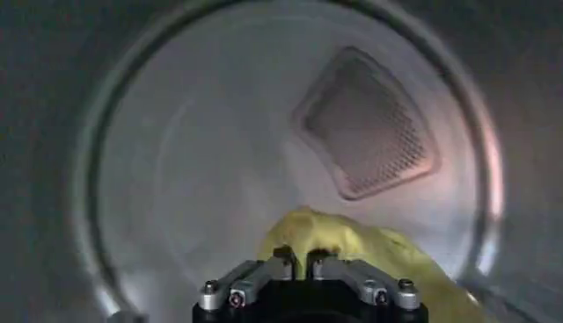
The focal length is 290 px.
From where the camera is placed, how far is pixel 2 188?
0.370 m

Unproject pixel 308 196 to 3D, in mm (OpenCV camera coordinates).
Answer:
(44, 55, 477)

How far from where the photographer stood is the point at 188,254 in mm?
490

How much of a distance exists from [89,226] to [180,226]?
0.139 meters

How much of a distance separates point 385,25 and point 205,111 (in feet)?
1.029

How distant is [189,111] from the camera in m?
0.479

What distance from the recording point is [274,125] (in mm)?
479

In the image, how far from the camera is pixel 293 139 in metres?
0.478

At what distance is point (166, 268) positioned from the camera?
0.485 m

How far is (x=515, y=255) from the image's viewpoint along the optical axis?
0.388 m

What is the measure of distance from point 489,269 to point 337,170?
0.257 meters

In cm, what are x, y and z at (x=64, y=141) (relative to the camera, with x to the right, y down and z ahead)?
(-32.0, -3.1, 42.7)

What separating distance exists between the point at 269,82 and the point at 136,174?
10.52 inches

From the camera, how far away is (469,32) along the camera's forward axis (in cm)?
38.6

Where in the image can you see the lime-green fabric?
[361, 249]
